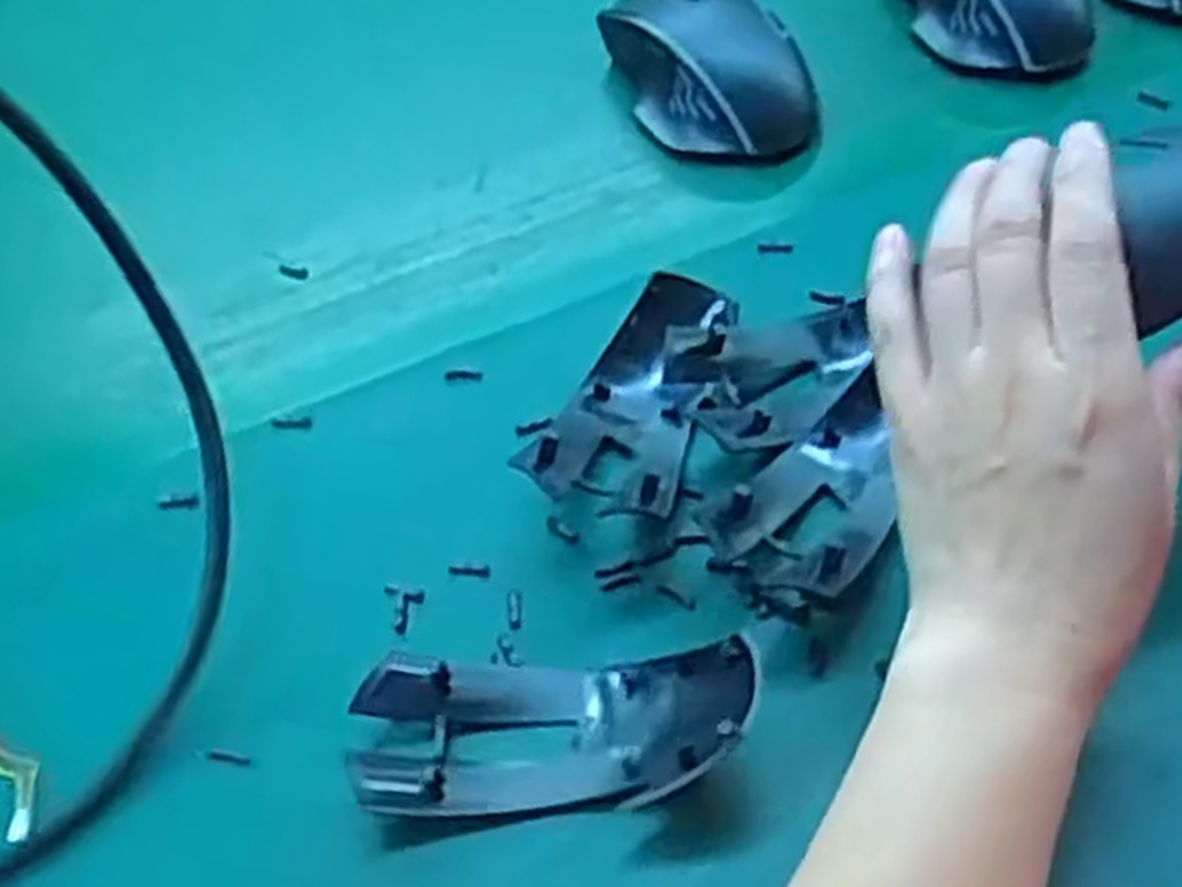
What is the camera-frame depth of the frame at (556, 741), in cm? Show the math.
Edges: (354, 749), (750, 720)
True span across the line of sight ≈ 11.5 cm
Span in pixels = sqrt((750 - 354)^2 + (749 - 720)^2) = 397 px
Focal length ≈ 1350 px
Depth = focal length * true span / span in pixels = 1350 * 11.5 / 397 = 39.1 cm
